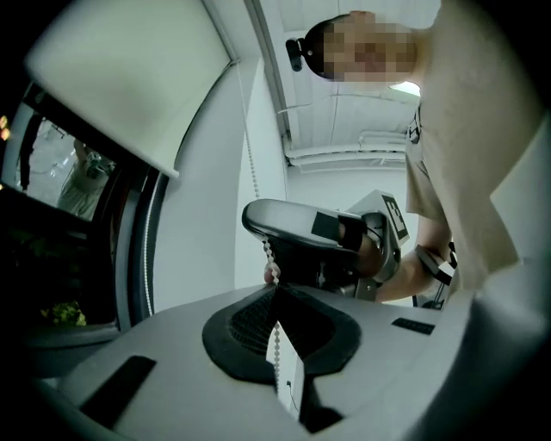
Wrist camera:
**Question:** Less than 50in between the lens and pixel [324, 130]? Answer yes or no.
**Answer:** No

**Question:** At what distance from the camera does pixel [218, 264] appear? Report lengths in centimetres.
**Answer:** Approximately 20.5cm.

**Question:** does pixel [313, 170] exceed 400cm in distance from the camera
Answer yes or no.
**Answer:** No

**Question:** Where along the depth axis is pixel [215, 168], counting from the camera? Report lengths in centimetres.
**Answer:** Somewhere near 26.4cm.

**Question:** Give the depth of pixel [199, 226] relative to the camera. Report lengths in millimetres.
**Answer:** Somewhere near 234mm.

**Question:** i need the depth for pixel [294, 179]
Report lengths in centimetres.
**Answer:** That's 192.2cm.

